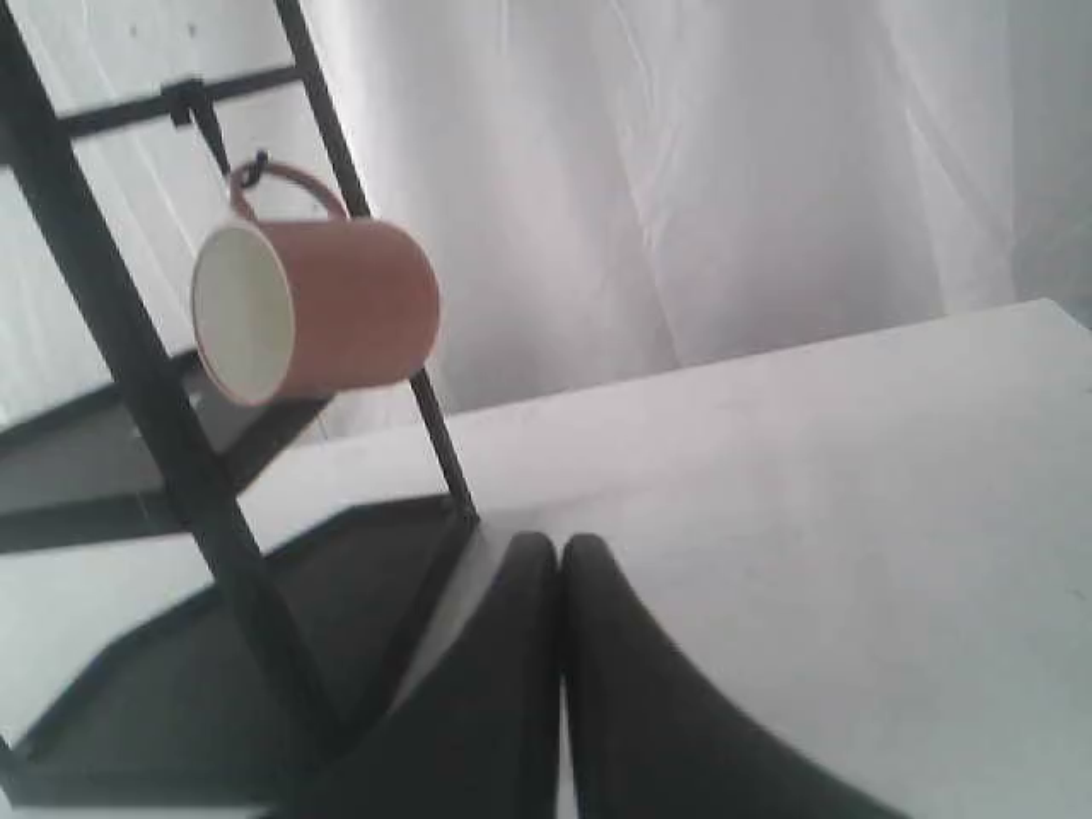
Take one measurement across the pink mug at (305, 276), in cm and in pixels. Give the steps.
Real size: about 11.4 cm
Endpoints: (192, 292), (427, 260)
Size in pixels = sqrt((427 - 192)^2 + (292 - 260)^2) = 237 px
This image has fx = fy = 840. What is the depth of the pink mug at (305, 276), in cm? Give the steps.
Depth = focal length * real size / size in pixels = 840 * 11.4 / 237 = 40.4 cm
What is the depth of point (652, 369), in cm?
88.0
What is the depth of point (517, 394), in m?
0.919
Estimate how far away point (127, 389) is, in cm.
34.5
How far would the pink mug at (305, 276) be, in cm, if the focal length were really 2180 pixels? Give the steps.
Depth = focal length * real size / size in pixels = 2180 * 11.4 / 237 = 104.9 cm
